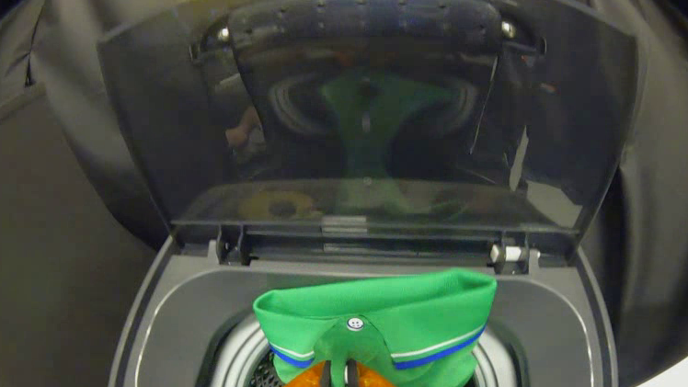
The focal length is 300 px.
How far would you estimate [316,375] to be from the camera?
108mm

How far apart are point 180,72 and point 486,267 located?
0.280 metres

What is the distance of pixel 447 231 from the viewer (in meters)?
0.228

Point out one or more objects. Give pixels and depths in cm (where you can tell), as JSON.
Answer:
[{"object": "drum", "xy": [229, 374], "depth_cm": 20.8}, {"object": "green garment", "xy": [387, 326], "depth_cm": 13.6}, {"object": "washing machine", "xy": [561, 336]}]

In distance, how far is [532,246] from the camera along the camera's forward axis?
0.222 meters

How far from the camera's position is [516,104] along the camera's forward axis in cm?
16.4

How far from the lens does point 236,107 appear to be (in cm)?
18.6

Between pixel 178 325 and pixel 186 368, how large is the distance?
0.149 feet

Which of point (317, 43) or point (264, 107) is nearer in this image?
point (317, 43)

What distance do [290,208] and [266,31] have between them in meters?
0.150

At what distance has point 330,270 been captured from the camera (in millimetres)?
215

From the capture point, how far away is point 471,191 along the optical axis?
0.685ft

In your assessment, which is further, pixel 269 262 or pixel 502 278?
pixel 269 262

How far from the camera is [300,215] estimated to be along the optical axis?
23.5 centimetres

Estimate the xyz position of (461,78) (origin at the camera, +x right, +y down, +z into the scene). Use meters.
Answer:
(0.068, -0.083, 0.160)

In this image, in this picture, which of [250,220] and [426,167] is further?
[250,220]

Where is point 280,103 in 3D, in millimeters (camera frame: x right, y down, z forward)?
(-40, -68, 184)

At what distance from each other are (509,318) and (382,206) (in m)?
0.157
